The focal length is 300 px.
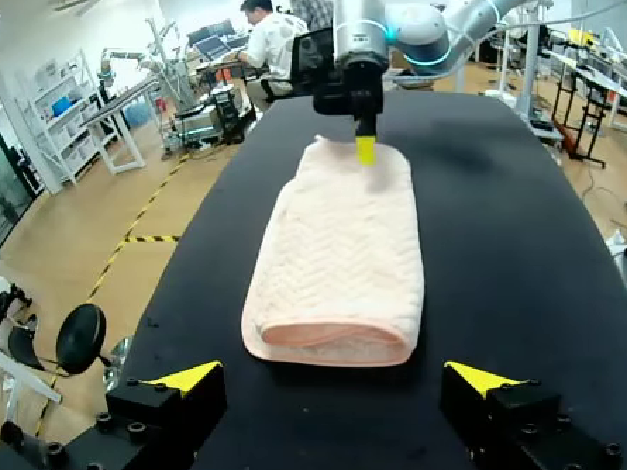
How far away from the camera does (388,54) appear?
1.439 ft

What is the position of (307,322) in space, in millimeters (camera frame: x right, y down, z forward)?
(-5, 79, 259)

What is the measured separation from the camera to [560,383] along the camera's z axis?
0.656 feet

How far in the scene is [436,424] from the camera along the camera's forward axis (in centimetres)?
21.4

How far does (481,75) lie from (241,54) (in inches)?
116.12

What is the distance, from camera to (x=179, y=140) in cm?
242.7

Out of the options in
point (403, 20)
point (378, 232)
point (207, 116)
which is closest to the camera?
point (378, 232)

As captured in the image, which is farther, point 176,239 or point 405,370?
point 176,239

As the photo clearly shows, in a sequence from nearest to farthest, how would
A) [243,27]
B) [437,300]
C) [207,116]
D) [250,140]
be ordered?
[437,300]
[250,140]
[207,116]
[243,27]

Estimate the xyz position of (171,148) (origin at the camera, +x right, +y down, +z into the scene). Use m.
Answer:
(-1.337, -0.827, 2.502)

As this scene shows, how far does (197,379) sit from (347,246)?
271 millimetres

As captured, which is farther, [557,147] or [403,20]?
[557,147]

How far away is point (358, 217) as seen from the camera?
1.240 ft

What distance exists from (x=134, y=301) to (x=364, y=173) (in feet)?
4.76

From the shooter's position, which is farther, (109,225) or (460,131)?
(109,225)

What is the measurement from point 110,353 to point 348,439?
1.33 metres

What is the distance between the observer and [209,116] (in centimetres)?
222.5

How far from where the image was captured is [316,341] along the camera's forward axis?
10.50 inches

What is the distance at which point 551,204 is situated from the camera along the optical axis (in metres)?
0.37

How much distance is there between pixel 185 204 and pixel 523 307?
1948 millimetres

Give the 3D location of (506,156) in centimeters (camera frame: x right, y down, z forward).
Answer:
(36.8, -15.8, 47.6)

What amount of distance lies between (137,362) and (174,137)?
2.62 metres

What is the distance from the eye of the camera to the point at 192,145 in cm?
242.3
